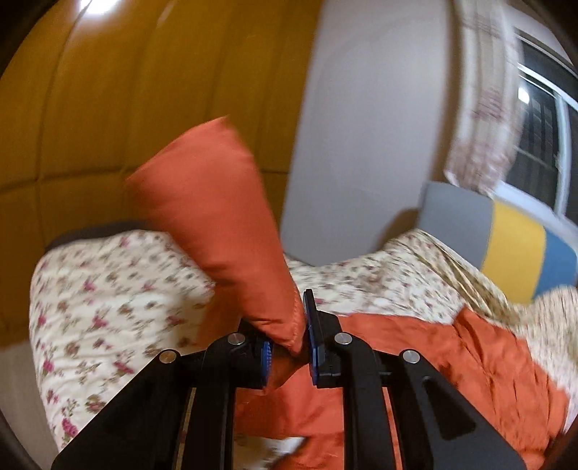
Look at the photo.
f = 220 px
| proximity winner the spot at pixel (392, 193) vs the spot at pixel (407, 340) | spot at pixel (407, 340) |
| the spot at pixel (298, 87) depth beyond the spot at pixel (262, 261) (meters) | 1.232 |
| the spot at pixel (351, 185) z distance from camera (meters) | 1.369 |
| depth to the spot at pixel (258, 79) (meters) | 1.018 |
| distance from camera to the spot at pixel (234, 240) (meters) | 0.064 |
